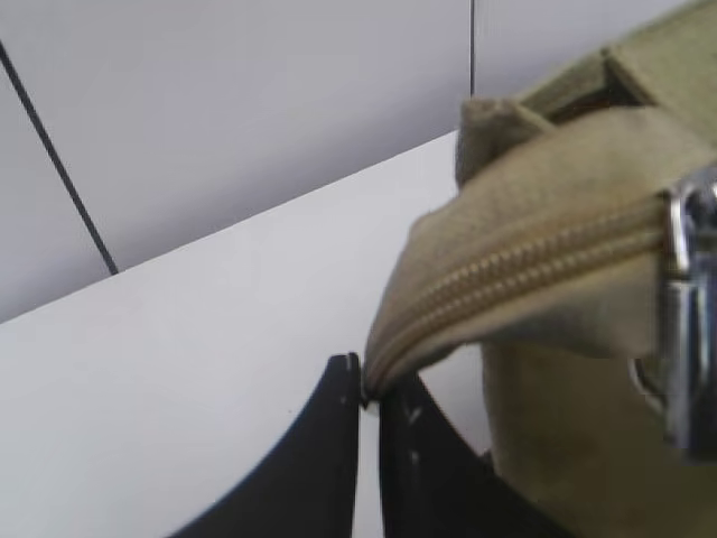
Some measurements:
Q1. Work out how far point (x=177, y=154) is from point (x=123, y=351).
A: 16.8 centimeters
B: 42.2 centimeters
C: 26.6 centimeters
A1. A: 16.8 centimeters

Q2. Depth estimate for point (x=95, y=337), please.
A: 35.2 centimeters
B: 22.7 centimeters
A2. A: 35.2 centimeters

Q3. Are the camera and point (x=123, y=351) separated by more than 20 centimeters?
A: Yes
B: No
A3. A: Yes

